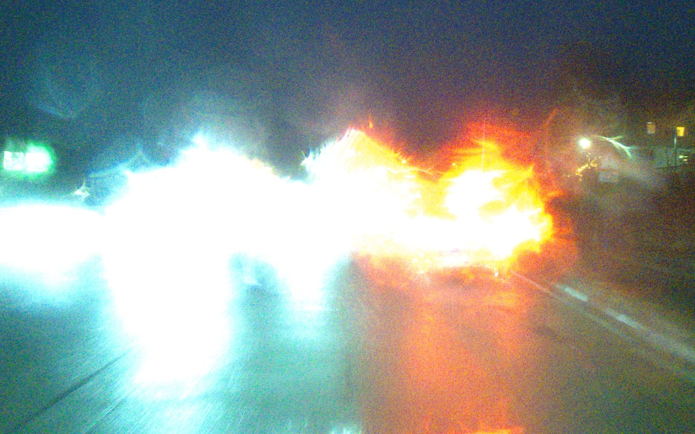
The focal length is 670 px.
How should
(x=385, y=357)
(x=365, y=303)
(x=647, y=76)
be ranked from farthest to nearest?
(x=647, y=76) > (x=365, y=303) > (x=385, y=357)

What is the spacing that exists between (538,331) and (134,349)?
468cm

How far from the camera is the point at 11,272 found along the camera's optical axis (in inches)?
556

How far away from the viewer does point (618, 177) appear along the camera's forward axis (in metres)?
20.3

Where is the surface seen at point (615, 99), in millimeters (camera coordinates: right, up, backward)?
(28223, 11836, -69656)

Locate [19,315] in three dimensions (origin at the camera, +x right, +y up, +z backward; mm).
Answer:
(-4377, -1248, -9211)

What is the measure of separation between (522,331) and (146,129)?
38.9 metres

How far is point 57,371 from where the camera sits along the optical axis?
20.5ft

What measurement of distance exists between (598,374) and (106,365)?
459 centimetres

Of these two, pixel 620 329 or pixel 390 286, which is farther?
pixel 390 286

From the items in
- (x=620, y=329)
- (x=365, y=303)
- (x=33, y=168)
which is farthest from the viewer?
(x=33, y=168)

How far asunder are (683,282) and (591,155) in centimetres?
868

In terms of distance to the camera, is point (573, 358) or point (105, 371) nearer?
point (105, 371)

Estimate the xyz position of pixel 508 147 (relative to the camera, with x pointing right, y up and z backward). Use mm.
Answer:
(7547, 3103, -31249)

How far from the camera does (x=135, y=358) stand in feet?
22.1

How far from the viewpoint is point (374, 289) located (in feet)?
39.6

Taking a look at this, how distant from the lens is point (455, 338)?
7.87 metres

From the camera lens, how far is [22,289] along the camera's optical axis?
11420 mm

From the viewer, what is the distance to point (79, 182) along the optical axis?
231 feet

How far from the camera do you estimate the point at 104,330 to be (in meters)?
8.12

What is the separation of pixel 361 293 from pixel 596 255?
12291 mm

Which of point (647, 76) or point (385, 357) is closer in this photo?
point (385, 357)

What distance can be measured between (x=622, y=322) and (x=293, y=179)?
64.8 meters
